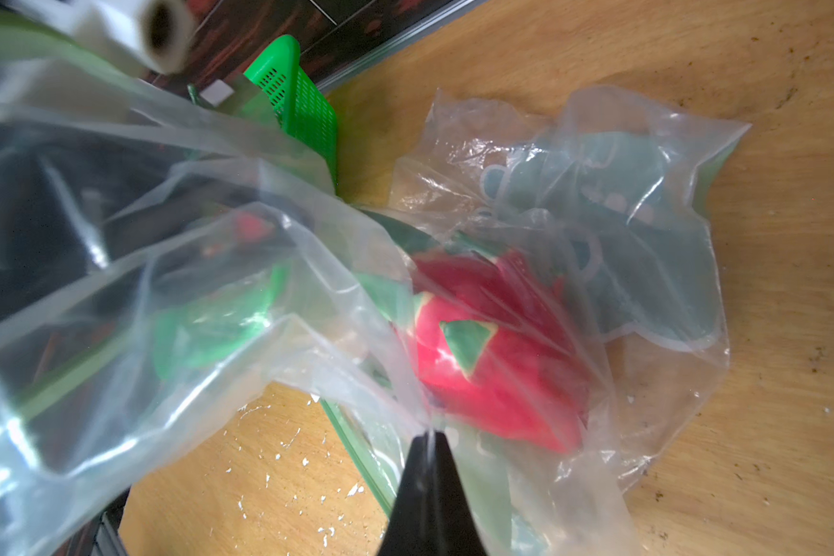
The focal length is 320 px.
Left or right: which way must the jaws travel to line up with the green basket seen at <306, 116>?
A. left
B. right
A
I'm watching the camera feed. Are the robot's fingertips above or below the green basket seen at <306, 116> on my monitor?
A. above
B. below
B
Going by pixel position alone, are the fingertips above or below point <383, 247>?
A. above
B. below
B
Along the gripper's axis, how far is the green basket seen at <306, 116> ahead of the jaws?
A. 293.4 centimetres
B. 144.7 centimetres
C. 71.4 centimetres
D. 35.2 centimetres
D
